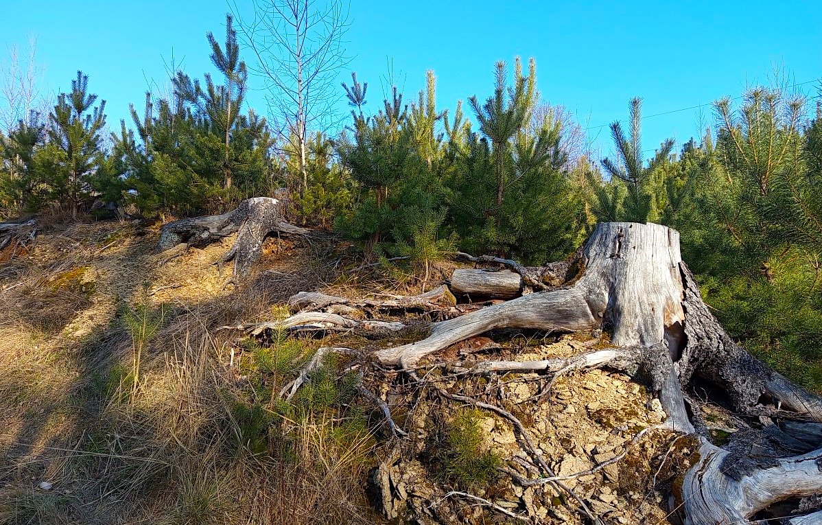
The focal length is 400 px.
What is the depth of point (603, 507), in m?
1.99
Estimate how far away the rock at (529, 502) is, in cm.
202.7
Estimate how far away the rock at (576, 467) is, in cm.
218.2
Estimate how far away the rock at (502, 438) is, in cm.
235.9
